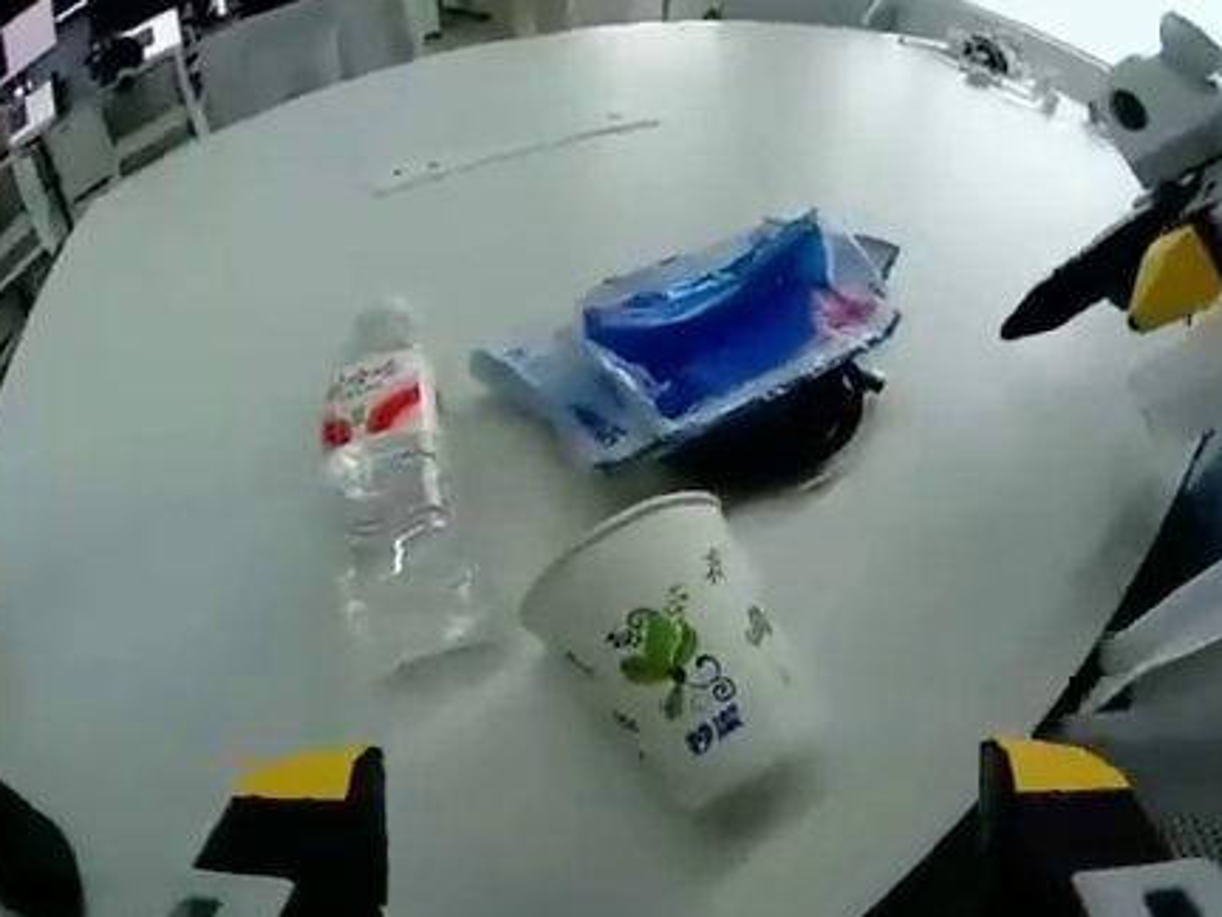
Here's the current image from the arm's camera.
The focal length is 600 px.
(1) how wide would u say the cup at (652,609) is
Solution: Approximately 5.9 centimetres
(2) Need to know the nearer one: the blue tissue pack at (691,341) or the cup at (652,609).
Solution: The cup
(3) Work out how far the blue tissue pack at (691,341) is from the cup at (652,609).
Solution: Approximately 12.7 centimetres
